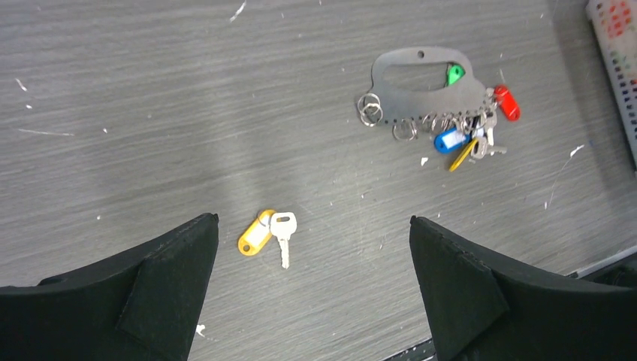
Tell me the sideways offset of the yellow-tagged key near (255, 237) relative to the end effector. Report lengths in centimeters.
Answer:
Best guess: 6 centimeters to the left.
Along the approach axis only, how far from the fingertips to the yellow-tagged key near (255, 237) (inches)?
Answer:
I'd say 3 inches.
